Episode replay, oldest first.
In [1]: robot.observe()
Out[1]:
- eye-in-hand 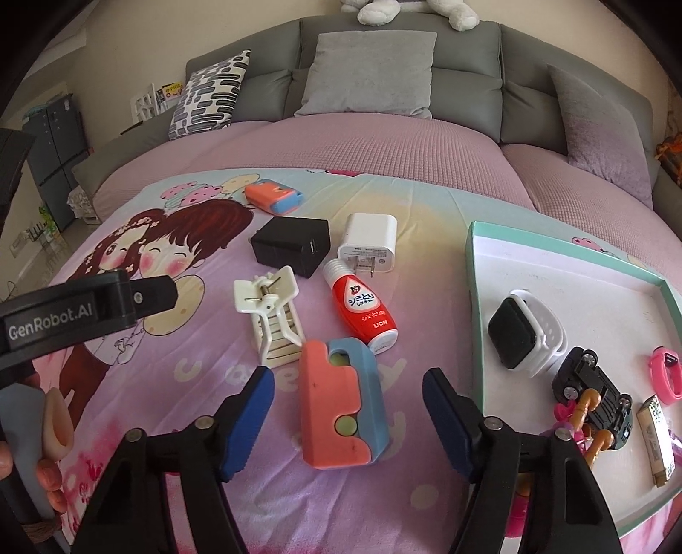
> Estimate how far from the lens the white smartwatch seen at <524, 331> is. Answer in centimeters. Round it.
Roughly 12 centimeters.
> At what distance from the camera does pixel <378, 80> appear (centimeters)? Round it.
I'd estimate 54 centimeters.
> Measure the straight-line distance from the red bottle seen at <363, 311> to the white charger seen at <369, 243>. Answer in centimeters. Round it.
~6 centimeters
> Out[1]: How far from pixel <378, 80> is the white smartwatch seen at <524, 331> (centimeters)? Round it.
I get 76 centimeters.
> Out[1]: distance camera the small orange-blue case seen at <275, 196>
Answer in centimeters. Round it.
Estimated at 25 centimeters.
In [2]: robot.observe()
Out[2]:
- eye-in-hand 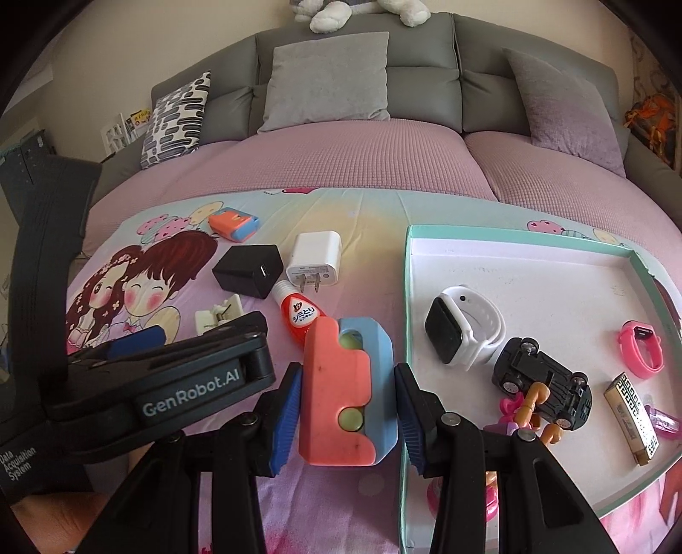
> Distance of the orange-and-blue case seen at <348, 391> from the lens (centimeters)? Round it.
That's 11 centimeters.
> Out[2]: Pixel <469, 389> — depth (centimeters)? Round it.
Maybe 14 centimeters.
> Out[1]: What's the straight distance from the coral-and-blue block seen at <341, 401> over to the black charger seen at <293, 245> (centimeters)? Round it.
That's roughly 11 centimeters.
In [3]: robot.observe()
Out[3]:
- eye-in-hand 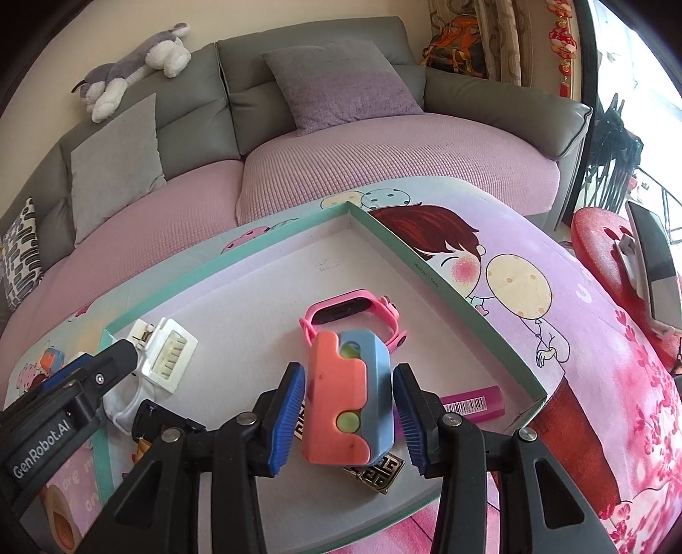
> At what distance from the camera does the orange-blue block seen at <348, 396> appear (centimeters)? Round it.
It's 11 centimeters away.
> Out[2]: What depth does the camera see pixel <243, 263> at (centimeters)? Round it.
About 21 centimeters.
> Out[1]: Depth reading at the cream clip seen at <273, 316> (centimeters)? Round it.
Around 14 centimeters.
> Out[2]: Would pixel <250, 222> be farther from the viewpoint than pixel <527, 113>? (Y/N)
N
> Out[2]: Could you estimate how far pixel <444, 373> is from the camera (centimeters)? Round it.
Estimated at 15 centimeters.
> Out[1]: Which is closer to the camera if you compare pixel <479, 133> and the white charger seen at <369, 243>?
The white charger seen at <369, 243>, it seems.
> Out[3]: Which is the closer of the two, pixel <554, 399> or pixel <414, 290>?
Pixel <554, 399> is nearer.
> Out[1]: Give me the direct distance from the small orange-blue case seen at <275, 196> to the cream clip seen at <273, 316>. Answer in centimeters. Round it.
17 centimeters
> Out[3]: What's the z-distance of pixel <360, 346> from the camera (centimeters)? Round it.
Close to 13 centimeters.
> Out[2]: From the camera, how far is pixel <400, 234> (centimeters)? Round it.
Roughly 25 centimeters from the viewpoint.
